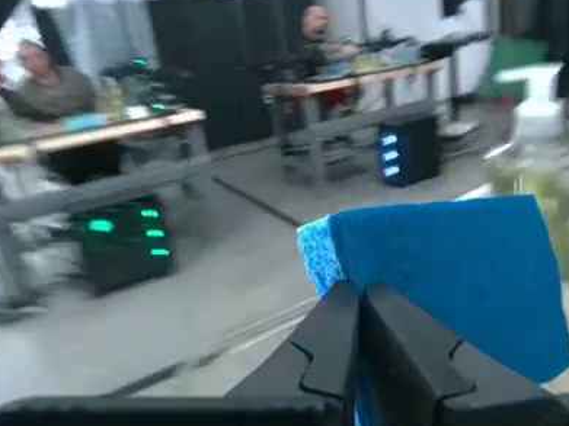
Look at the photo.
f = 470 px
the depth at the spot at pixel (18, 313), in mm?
2740 millimetres.
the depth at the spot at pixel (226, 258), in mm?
2919 millimetres.
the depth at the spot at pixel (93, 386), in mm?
1989 millimetres.
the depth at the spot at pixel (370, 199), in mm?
3427 millimetres.
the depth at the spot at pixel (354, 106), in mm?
3732 millimetres.
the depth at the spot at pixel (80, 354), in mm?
2235 millimetres.
